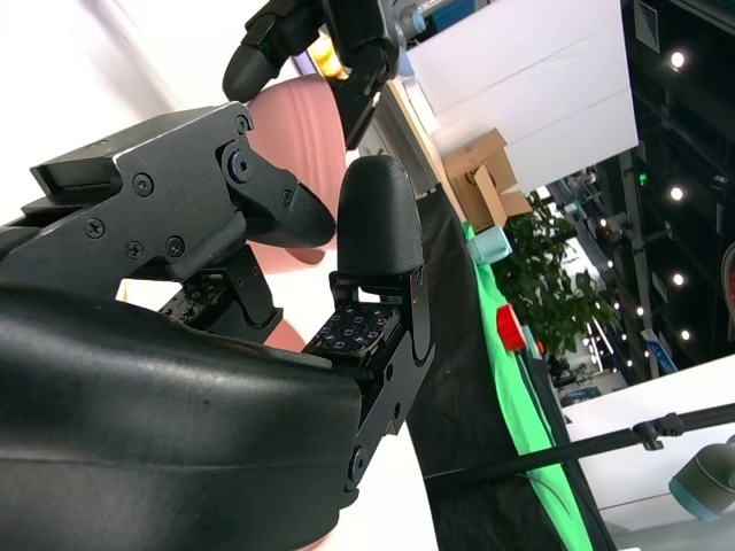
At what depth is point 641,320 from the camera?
4697 mm

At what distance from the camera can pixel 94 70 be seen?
0.299 meters

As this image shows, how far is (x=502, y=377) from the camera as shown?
0.877 metres

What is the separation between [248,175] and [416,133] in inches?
77.69

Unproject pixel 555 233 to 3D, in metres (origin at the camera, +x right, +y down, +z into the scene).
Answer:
(1.572, -0.380, 3.844)

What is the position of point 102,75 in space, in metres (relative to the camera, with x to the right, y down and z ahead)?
(-0.182, -0.138, 0.304)

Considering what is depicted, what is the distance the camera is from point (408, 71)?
198.7 centimetres

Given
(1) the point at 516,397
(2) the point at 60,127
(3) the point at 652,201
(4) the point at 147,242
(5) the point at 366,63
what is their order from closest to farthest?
(4) the point at 147,242 < (2) the point at 60,127 < (5) the point at 366,63 < (1) the point at 516,397 < (3) the point at 652,201

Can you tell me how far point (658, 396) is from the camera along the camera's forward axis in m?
1.713

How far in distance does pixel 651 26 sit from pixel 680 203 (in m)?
1.530

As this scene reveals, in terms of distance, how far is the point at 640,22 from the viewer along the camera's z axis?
333.8 centimetres

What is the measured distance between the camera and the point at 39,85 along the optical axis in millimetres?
250

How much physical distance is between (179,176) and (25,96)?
22.9cm

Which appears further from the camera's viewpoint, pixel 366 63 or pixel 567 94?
pixel 567 94

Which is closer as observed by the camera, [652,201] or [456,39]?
[456,39]

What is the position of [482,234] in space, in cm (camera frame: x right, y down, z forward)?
(27.7, -10.7, 111.8)

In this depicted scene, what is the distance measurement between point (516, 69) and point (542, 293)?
2021mm

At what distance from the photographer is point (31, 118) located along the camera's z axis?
23.6 cm

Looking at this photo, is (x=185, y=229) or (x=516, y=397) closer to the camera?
(x=185, y=229)

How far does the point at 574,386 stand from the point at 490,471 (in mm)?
3833

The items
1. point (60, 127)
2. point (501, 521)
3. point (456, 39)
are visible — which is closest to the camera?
point (60, 127)

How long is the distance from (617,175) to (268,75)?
4538 millimetres

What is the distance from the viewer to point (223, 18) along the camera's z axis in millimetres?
566
